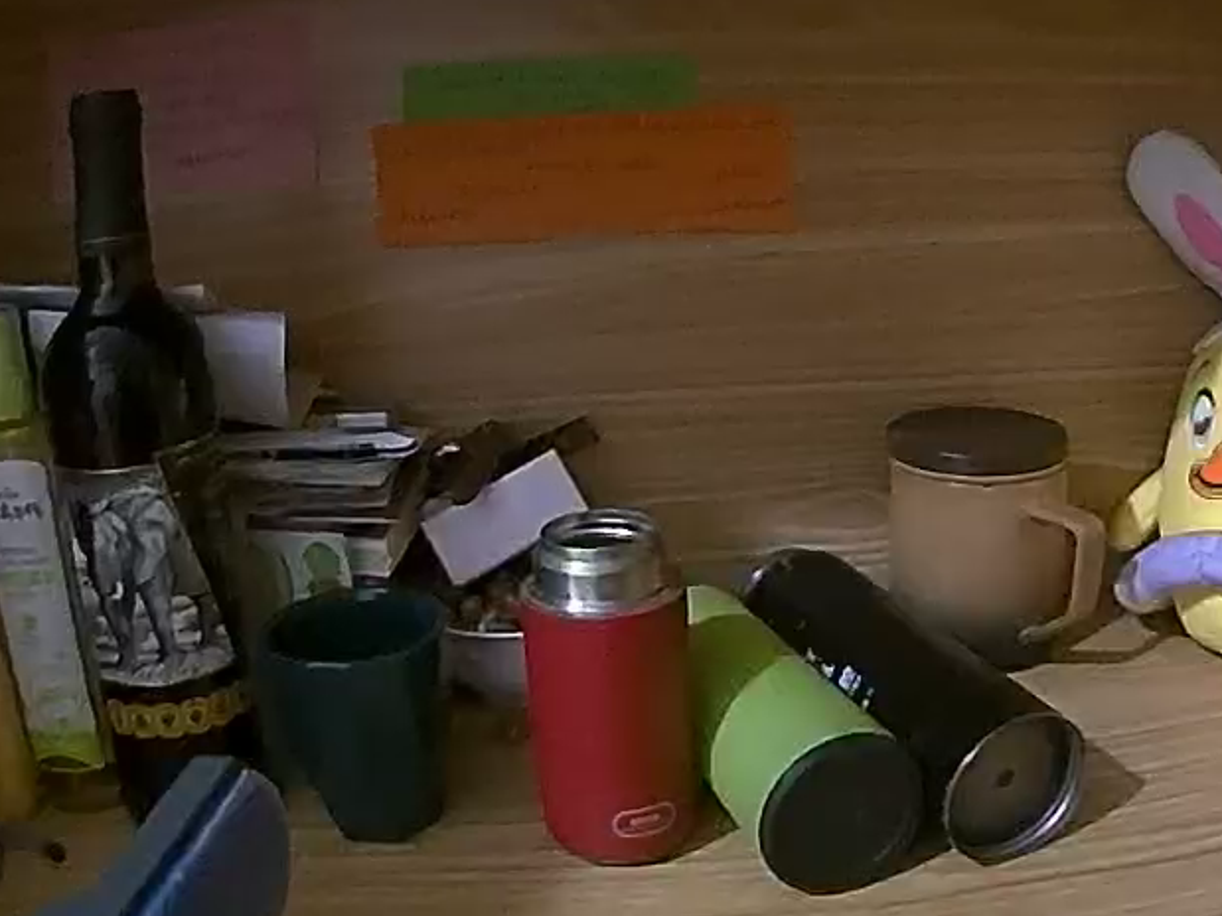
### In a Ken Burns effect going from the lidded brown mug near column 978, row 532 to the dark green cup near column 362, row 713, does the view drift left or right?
Left.

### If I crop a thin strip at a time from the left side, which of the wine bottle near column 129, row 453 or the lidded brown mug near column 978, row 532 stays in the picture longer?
The lidded brown mug.

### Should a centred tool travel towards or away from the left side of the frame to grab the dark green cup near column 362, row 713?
Towards.

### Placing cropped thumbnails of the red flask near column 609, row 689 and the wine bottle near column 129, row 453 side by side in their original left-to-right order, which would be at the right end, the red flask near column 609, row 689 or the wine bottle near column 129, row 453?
The red flask.

